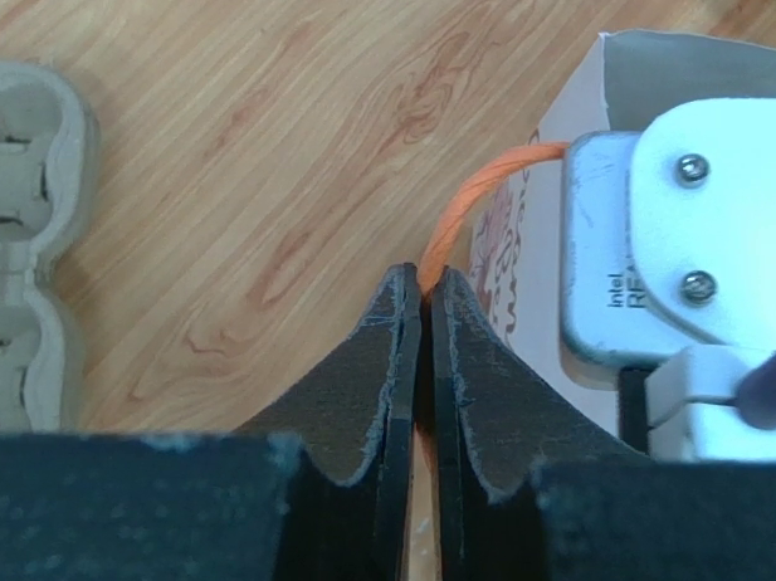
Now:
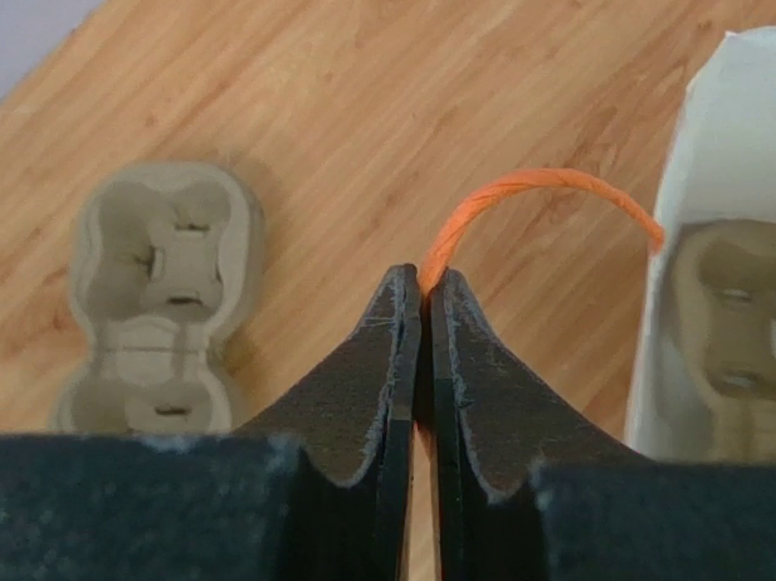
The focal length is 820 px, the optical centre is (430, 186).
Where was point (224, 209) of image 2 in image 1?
[53, 117]
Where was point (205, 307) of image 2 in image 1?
[27, 227]
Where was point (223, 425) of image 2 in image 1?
[54, 358]
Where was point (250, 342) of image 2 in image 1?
[80, 267]
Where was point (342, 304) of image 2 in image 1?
[184, 226]
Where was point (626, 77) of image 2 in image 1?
[479, 2]
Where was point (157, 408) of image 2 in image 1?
out of view
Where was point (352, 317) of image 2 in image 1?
[196, 240]
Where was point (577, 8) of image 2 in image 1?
out of view
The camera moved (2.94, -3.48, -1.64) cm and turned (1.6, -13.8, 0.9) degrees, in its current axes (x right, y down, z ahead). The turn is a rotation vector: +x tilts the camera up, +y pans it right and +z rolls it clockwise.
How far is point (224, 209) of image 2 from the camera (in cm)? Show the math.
Match in image 1: (53, 117)
Lens distortion: small
Without the rotation = (53, 117) rotated by (-1.6, 13.8, -0.9) degrees = (272, 148)
Disparity in y = 148 - 209 = -61 px
Pixels from centre = 148 - 186 = -38 px
Depth = (focal length * move down - pixels from centre * move ahead) / disparity = (820 * (-3.48) - (-38) * (-1.64)) / (-61) = (-2853.6 - 62.32) / (-61) = -2915.92 / (-61) = 47.8 cm
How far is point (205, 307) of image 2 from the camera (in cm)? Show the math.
Match in image 1: (27, 227)
Lens distortion: small
Without the rotation = (27, 227) rotated by (-1.6, 13.8, -0.9) degrees = (250, 250)
Disparity in y = 250 - 307 = -57 px
Pixels from centre = 250 - 186 = 64 px
Depth = (focal length * move down - pixels from centre * move ahead) / disparity = (820 * (-3.48) - 64 * (-1.64)) / (-57) = (-2853.6 - (-104.96)) / (-57) = -2748.64 / (-57) = 48.2 cm
